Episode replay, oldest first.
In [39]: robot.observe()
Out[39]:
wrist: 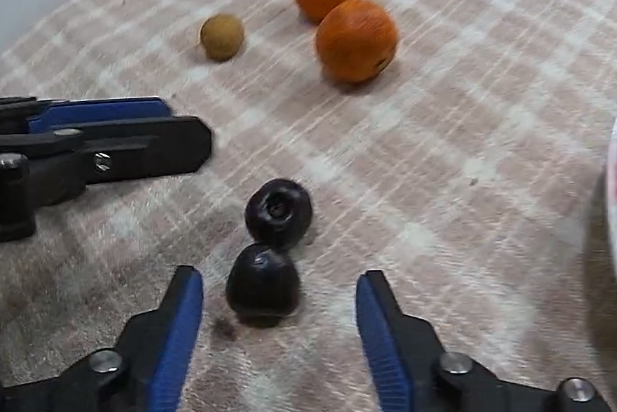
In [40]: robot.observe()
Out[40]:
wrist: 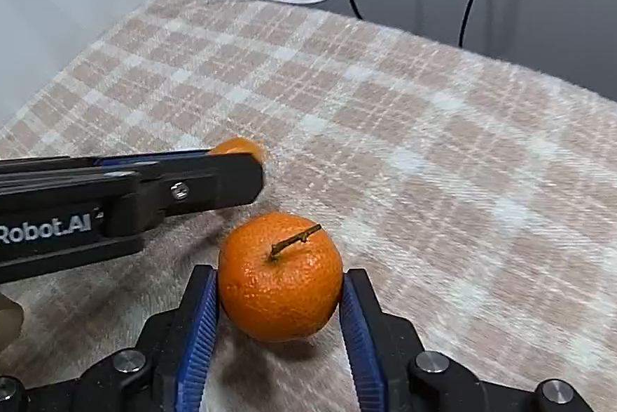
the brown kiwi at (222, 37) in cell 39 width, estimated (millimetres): 26
